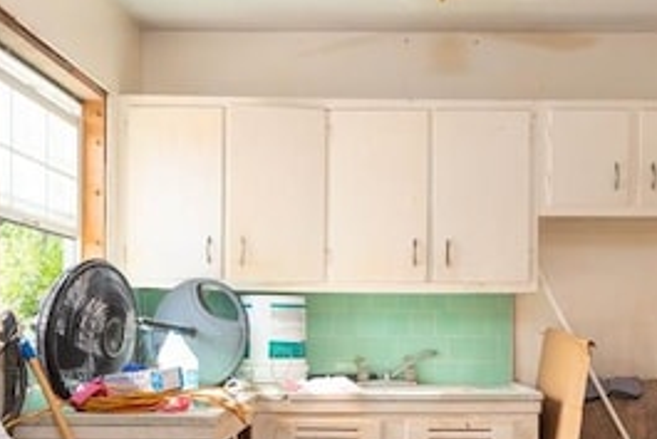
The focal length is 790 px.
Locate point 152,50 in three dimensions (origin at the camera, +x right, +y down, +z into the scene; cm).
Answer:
(-78, -74, 379)

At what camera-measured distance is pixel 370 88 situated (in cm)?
368

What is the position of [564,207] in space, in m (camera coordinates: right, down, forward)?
(0.99, -0.05, 3.26)

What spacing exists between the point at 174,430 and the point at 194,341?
2.47 feet

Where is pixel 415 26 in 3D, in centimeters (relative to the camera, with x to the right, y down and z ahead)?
(40, -84, 362)

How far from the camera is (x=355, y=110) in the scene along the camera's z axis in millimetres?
3378

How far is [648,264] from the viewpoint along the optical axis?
3.50m

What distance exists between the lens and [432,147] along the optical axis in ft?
10.9

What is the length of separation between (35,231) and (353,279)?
122cm

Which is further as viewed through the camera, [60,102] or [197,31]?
[197,31]

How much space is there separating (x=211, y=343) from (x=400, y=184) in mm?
1009

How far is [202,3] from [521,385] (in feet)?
6.89

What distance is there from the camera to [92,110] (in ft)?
11.1

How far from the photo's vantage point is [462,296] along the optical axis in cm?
351

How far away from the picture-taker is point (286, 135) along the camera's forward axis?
3377 millimetres

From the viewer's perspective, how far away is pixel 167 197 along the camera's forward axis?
3.40 meters

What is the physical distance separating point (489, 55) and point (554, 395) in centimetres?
157

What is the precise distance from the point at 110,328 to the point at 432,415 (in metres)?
1.22

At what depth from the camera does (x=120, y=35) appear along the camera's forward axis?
138 inches
